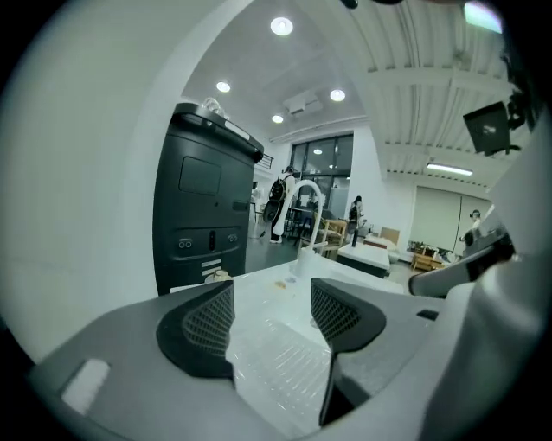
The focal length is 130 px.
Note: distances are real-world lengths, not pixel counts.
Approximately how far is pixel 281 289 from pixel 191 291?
0.392 m

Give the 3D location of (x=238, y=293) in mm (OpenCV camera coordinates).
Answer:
(-100, 196, 316)

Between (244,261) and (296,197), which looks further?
(296,197)

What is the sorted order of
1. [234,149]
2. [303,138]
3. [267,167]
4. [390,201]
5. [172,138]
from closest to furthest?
[172,138] < [234,149] < [390,201] < [303,138] < [267,167]

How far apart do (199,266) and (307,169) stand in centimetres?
635.0

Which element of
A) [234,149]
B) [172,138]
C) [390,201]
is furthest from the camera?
[390,201]

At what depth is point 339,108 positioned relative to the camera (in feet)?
12.199

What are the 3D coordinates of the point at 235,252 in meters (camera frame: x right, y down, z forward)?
(-0.207, 0.168, 0.647)

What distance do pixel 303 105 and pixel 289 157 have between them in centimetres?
278.0

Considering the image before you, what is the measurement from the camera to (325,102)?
362.0 cm

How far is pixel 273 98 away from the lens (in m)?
3.988

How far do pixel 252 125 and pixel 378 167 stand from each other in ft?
19.236

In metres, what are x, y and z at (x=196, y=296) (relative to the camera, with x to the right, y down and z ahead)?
(-0.044, 0.042, 0.060)

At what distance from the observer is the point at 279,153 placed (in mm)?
6760

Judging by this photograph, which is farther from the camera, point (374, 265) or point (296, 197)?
point (296, 197)

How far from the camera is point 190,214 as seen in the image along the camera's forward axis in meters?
0.426

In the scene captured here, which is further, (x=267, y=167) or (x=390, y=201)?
(x=267, y=167)

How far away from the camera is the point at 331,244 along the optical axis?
4.479ft

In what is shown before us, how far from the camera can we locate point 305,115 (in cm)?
462.6

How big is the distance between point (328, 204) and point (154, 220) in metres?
5.568

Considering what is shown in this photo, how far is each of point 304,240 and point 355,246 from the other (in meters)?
0.557

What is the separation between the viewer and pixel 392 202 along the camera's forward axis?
10.993 feet

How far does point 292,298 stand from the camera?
372 mm
